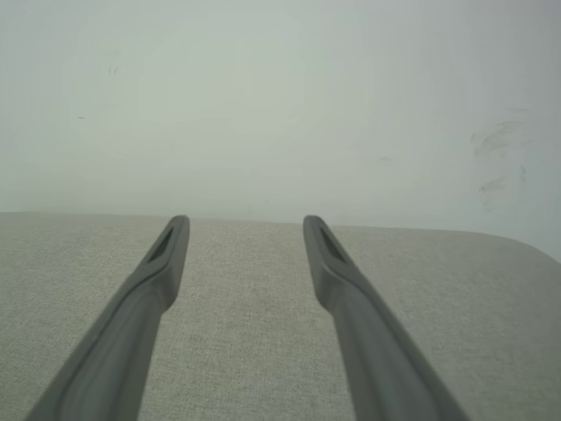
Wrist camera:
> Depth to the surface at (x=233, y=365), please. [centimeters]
23 centimeters
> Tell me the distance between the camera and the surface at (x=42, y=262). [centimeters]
34 centimeters
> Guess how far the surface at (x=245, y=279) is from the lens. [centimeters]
33 centimeters
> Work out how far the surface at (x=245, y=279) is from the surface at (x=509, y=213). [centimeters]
58 centimeters
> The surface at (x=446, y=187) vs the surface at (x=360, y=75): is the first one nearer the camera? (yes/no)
no
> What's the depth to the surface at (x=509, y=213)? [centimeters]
61 centimeters
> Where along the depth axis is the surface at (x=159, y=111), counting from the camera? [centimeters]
56 centimeters
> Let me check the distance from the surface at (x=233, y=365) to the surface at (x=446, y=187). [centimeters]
54 centimeters
